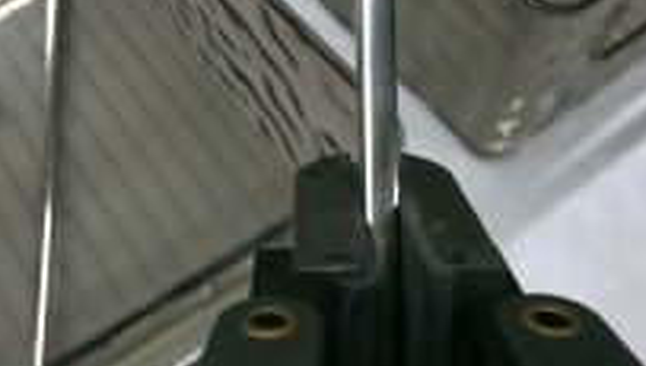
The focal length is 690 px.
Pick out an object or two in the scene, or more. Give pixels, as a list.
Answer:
- thin metal chopstick (370, 4)

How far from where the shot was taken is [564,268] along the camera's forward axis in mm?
223

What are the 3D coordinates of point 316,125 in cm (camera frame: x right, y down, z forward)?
(-0.2, -1.6, 19.4)

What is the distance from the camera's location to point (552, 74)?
20.6cm

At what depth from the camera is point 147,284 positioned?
21.6 centimetres

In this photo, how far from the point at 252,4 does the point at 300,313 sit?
0.130 meters

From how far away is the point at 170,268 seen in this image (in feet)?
0.717

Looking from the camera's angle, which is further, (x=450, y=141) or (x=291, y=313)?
(x=450, y=141)

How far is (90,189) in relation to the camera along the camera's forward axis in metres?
0.232

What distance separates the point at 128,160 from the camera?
0.238 meters

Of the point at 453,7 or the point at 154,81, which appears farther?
the point at 154,81

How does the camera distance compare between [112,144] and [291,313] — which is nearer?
[291,313]

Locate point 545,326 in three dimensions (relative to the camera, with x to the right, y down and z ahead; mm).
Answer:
(22, 14, 70)

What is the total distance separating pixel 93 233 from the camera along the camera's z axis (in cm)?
22.4

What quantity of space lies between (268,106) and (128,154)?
5.6cm

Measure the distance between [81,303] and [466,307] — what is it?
0.165 metres

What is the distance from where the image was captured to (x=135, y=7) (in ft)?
0.893
